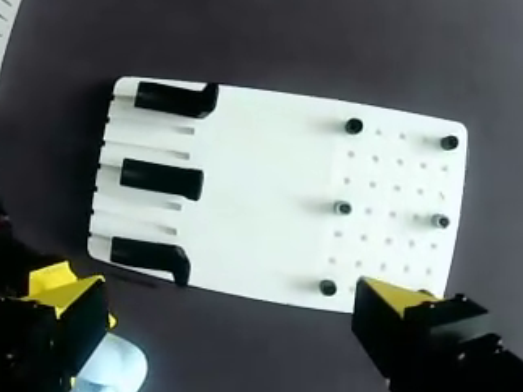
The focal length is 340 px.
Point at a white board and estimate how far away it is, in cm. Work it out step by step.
Location: (266, 235)
Endpoints: (264, 299), (293, 95)
Size in pixels = √((293 - 264)² + (299 - 95)²) = 206 px
Actual size ≈ 15.6 cm
Distance from the camera = focal length · actual size / size in pixels = 340 · 15.6 / 206 = 25.7 cm
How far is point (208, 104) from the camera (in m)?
0.229
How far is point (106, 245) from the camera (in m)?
0.267
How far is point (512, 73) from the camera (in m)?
0.236
